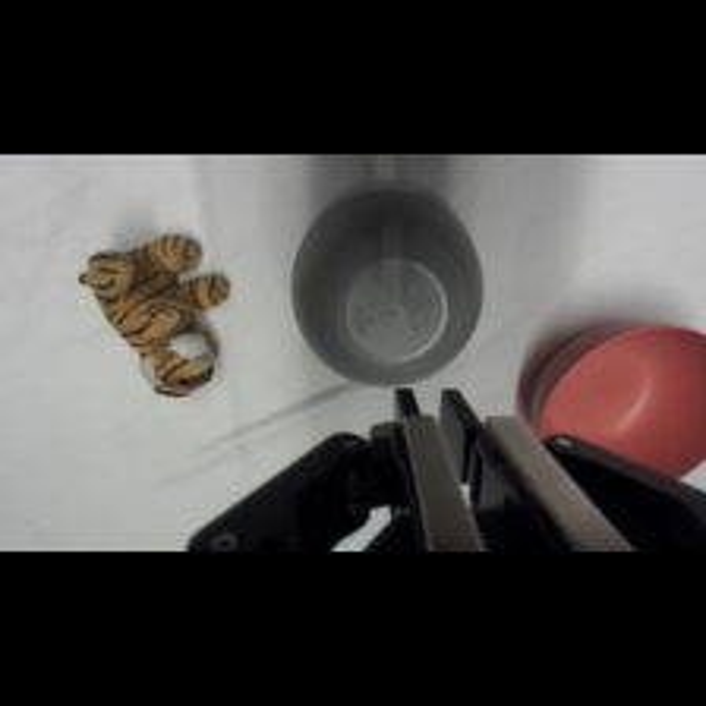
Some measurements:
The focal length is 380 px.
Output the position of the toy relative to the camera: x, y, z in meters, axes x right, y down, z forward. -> (-0.171, -0.053, 0.304)
